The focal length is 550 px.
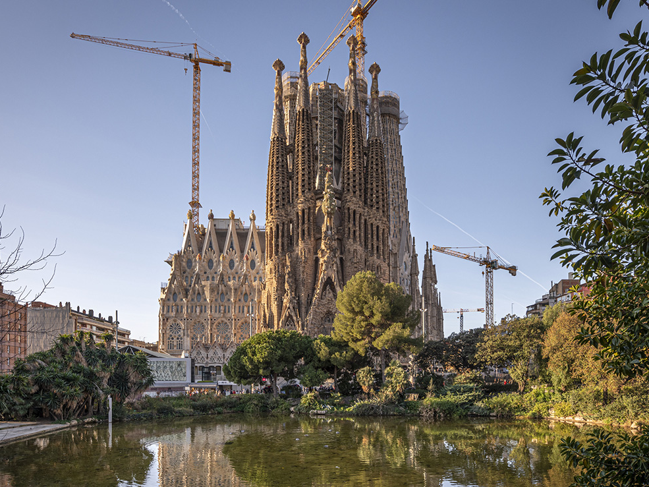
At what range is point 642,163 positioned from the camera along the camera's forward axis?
5.19 metres

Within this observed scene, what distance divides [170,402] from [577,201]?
111ft

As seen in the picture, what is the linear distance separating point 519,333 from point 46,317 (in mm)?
46754

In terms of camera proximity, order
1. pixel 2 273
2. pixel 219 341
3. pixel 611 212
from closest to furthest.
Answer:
pixel 611 212, pixel 2 273, pixel 219 341

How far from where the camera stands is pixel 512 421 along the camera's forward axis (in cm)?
2957

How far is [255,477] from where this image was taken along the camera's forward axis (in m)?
15.4

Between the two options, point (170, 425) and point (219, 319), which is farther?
point (219, 319)

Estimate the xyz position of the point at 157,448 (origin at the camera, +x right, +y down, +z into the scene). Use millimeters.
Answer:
(-6213, 7637, 20598)

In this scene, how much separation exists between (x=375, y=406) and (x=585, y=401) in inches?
476

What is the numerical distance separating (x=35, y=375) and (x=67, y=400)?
1982 millimetres

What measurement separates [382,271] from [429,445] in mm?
39881

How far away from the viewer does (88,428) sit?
26.7 meters

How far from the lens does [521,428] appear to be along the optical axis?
2634 cm

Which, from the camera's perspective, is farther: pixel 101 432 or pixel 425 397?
pixel 425 397

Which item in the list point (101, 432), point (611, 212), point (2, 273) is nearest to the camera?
point (611, 212)

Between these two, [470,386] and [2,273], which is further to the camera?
[470,386]

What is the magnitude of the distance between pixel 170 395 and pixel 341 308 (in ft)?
46.1

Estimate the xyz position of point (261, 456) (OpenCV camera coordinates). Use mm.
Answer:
(-2124, 7221, 18752)

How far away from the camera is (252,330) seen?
77.5 m

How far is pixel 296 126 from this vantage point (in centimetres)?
6450

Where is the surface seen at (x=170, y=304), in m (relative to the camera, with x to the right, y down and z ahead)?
(-21.76, 8.68, 78.33)

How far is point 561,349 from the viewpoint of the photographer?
28743mm

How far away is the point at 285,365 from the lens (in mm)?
38159
